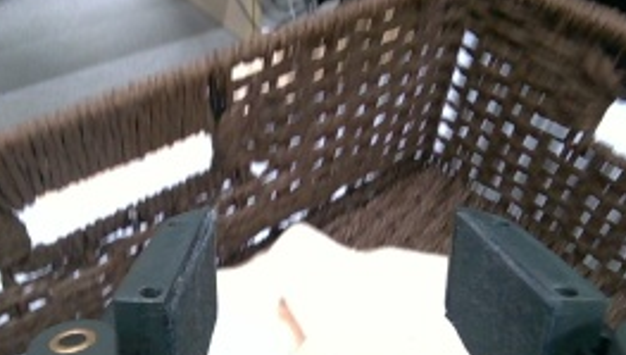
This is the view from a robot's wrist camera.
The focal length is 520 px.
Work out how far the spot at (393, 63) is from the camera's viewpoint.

0.255 m

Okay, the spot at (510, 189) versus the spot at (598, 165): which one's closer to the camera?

the spot at (598, 165)

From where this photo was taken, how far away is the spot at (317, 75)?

0.229 m

